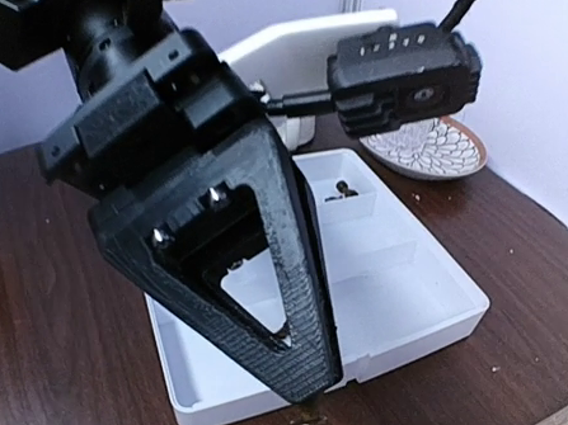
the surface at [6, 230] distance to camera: 16.7 inches
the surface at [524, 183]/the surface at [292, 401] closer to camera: the surface at [292, 401]
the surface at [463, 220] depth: 20.0 inches
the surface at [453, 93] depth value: 5.7 inches
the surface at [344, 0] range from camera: 31.5 inches
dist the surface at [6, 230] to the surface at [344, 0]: 29.0 inches
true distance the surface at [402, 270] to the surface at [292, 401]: 12.9 inches
